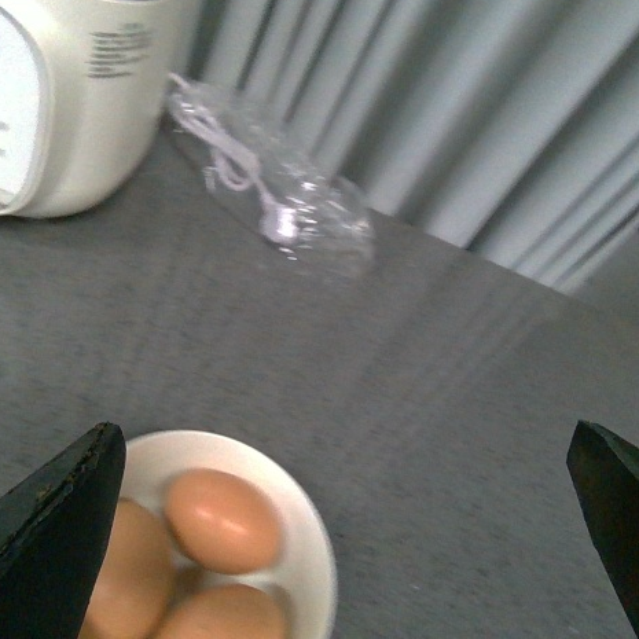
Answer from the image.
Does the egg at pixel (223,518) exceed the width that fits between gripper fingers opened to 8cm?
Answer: nope
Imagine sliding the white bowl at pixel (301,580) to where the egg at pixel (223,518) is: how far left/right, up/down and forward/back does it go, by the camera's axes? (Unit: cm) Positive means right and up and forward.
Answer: -3.5, +3.0, -0.4
